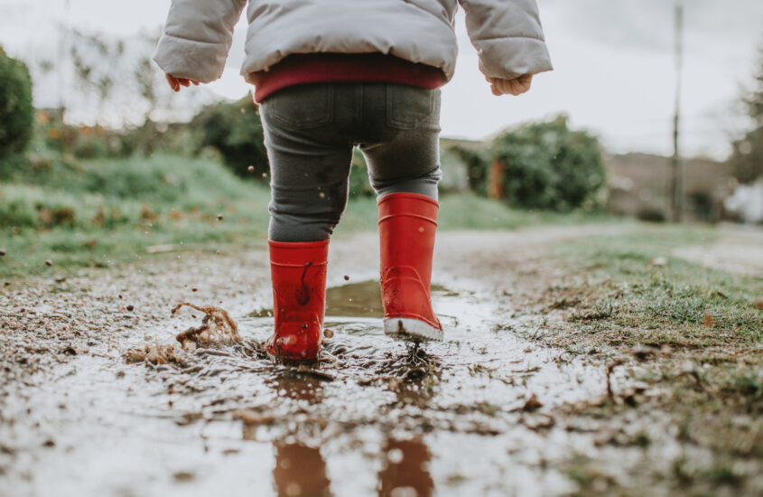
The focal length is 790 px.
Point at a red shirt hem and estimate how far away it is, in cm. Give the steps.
Pixel: (343, 71)
Opposite edges: (249, 75), (439, 70)
Apparent size = √((439 − 249)² + (75 − 70)²) = 190 px
True size ≈ 24.4 cm
Distance from the camera = focal length × true size ÷ apparent size = 790 × 24.4 ÷ 190 = 101.5 cm
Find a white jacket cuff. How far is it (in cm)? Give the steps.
Pixel: (191, 58)
Opposite edges: (155, 52), (224, 64)
Apparent size = √((224 − 155)² + (64 − 52)²) = 70 px
True size ≈ 9.8 cm
Distance from the camera = focal length × true size ÷ apparent size = 790 × 9.8 ÷ 70 = 110.6 cm
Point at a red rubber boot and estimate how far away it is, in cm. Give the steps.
Pixel: (407, 266)
Opposite edges: (405, 193), (411, 338)
Apparent size = √((411 − 405)² + (338 − 193)²) = 145 px
True size ≈ 20.4 cm
Distance from the camera = focal length × true size ÷ apparent size = 790 × 20.4 ÷ 145 = 111.1 cm
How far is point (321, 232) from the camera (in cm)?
109.3
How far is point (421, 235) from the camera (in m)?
1.124
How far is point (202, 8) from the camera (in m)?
1.100
